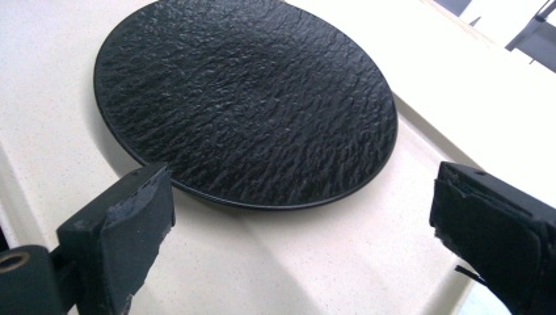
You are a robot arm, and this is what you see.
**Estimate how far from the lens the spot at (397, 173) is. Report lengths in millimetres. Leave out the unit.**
210

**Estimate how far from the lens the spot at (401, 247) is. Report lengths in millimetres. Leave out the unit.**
178

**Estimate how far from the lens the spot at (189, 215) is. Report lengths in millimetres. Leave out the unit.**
159

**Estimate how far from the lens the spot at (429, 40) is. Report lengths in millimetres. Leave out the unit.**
355

